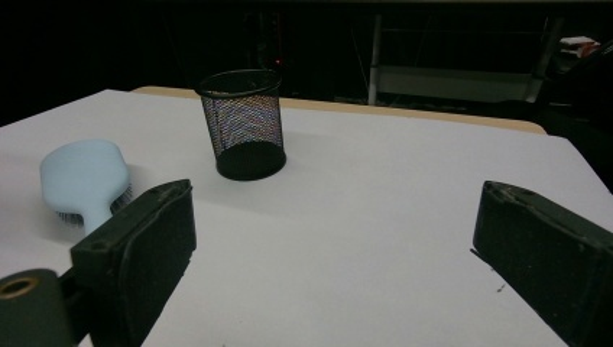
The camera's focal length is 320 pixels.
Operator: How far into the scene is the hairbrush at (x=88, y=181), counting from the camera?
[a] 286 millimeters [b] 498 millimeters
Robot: [a]
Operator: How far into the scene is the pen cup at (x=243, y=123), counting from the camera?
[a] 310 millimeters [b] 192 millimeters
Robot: [a]
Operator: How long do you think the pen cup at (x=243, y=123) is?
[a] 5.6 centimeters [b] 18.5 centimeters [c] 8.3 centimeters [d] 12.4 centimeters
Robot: [d]
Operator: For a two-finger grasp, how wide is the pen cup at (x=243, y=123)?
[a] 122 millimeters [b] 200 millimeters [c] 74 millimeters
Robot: [c]
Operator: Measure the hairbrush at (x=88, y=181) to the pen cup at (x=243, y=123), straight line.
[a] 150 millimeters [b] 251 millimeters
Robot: [a]
